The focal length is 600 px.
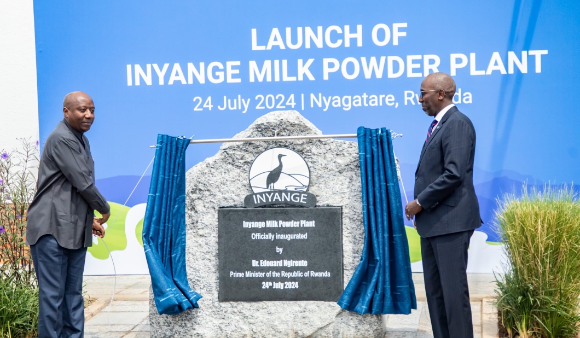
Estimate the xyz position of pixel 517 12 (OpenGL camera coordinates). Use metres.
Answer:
(2.23, 1.53, -5.90)

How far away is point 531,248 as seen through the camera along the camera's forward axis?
386 centimetres

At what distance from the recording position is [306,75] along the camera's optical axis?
6.27 m

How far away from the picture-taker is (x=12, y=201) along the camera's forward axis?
4.74 m

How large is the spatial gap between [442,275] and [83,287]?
4288 millimetres

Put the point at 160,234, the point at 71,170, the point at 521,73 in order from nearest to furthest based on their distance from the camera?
the point at 71,170
the point at 160,234
the point at 521,73

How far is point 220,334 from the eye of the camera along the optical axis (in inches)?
167

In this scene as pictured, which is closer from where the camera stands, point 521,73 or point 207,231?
point 207,231

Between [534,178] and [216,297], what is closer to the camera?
[216,297]

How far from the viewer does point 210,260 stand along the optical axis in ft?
14.1

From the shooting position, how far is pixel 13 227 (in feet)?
15.3

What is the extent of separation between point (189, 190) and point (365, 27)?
9.49ft

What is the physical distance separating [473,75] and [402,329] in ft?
9.29

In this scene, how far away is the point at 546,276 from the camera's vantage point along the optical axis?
384 centimetres

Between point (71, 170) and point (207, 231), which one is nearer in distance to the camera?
point (71, 170)

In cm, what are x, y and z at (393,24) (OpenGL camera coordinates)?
(106, 147, -613)

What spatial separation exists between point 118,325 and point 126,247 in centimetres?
192

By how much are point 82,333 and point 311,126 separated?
6.62 feet

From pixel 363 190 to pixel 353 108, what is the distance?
2.32 metres

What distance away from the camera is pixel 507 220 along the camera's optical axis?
4.14 metres

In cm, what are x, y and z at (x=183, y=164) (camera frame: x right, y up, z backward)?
(-76, 3, -430)

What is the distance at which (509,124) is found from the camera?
5.99 m

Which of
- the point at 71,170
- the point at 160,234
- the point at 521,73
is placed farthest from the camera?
the point at 521,73
